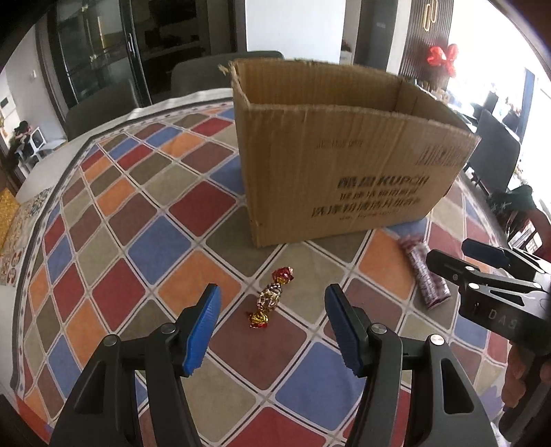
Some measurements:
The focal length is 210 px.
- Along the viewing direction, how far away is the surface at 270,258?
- Close to 8.5 in.
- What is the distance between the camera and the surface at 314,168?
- Maybe 5.3 in.
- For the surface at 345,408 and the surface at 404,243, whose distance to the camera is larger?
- I think the surface at 404,243.
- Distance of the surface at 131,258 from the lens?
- Approximately 8.4 in.
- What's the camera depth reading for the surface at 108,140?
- The surface at 108,140 sits about 15.4 in away.
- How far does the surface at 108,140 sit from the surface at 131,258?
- They're about 16.5 in apart.
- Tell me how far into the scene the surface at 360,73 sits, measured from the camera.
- The depth is 7.4 in.
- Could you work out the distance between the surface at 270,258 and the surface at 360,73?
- About 9.8 in, straight-line.
